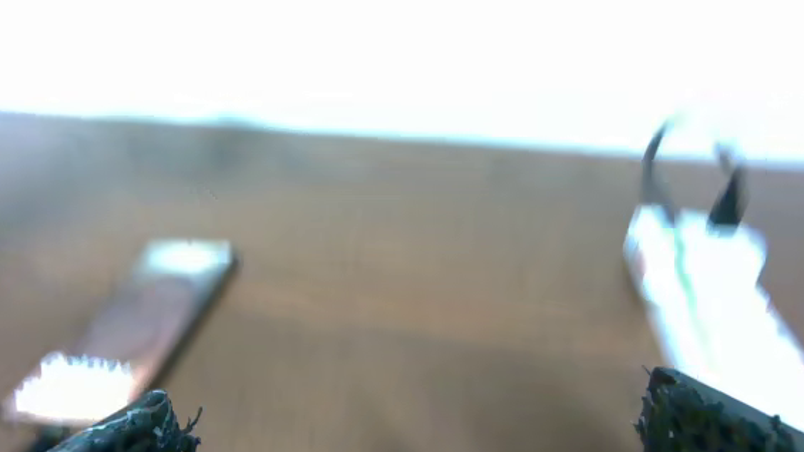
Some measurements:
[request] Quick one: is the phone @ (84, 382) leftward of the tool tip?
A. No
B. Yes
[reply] B
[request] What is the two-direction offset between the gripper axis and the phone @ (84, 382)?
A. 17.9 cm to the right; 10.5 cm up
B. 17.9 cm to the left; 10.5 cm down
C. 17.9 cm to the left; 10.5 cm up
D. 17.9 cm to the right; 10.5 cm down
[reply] B
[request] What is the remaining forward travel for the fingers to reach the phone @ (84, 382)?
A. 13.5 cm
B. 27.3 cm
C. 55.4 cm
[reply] A
